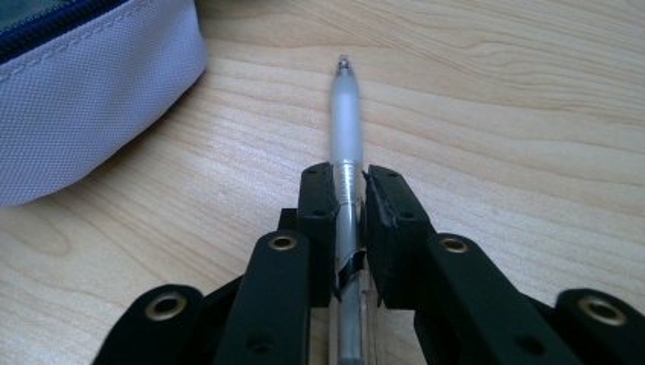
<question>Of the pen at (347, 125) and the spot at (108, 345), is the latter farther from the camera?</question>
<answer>No</answer>
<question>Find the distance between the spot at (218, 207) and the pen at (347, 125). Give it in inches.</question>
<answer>2.0 inches</answer>
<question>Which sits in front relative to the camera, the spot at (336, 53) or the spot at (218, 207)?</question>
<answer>The spot at (218, 207)</answer>
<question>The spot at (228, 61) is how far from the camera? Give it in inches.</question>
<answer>5.7 inches</answer>
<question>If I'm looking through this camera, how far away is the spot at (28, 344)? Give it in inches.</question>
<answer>3.6 inches</answer>
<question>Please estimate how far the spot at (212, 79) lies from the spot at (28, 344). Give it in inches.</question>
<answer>4.2 inches</answer>
